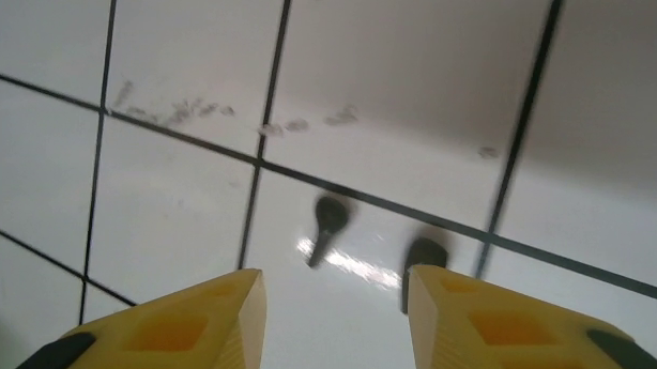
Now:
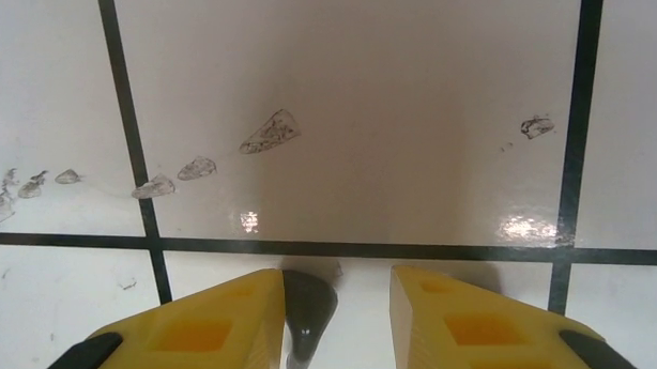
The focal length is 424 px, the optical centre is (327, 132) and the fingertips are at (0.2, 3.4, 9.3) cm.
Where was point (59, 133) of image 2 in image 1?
[232, 85]
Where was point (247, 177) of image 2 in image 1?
[323, 139]
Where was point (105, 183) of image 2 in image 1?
[245, 119]
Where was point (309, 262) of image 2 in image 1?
[340, 196]
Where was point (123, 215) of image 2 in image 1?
[247, 141]
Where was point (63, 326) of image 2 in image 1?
[188, 199]
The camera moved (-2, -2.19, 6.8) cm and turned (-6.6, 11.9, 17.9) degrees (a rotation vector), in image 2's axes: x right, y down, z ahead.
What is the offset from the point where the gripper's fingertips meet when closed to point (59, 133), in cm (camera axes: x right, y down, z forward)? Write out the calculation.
Same point in image 1: (232, 85)
Lens distortion: too large to triangulate
Estimated depth ≈ 10.5 cm
Right of the camera = (x - centre x) × depth / focal length = (59 - 327) × 10.5 / 424 = -6.6 cm
Down from the camera = (y - centre y) × depth / focal length = (133 - 132) × 10.5 / 424 = 0.0 cm
From the fingertips = (right, down, depth) - fingertips = (-6.6, 0.0, 10.5) - (0.2, 3.4, 9.3) = (-6.8, -3.4, 1.2) cm
Between the fingers? no
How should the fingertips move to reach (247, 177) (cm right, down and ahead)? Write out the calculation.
Same point in image 1: (323, 139)
Lens distortion: small
Corrected for the turn = (323, 139) rotated by (6.6, -11.9, -17.9) degrees = (229, 105)
Shift in y = 105 - 177 = -72 px
Pixels from centre = 105 - 132 = -27 px
Depth = (focal length × move down - pixels from centre × move ahead) / shift = (424 × (-2.19) - (-27) × 6.8) / (-72) = (-928.56 - (-183.6)) / (-72) = -744.96 / (-72) = 10.3 cm
Right of the camera = (x - centre x) × depth / focal length = (247 - 327) × 10.3 / 424 = -1.9 cm
Down from the camera = (y - centre y) × depth / focal length = (177 - 132) × 10.3 / 424 = 1.1 cm
From the fingertips = (right, down, depth) - fingertips = (-1.9, 1.1, 10.3) - (0.2, 3.4, 9.3) = (-2.1, -2.3, 1.0) cm
Between the fingers? no
